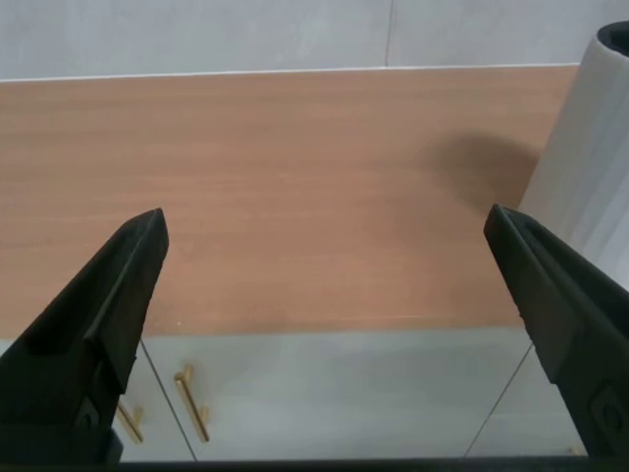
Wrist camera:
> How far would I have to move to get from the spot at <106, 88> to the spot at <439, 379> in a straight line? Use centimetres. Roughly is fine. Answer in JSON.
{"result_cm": 72}
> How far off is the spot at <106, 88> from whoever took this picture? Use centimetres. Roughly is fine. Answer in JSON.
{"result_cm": 75}
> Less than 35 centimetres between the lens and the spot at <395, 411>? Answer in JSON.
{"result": false}
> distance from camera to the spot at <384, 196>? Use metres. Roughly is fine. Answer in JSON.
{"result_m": 0.51}
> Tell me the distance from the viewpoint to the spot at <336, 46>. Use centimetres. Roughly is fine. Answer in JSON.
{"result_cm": 79}
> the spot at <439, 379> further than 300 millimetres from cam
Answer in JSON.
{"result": true}
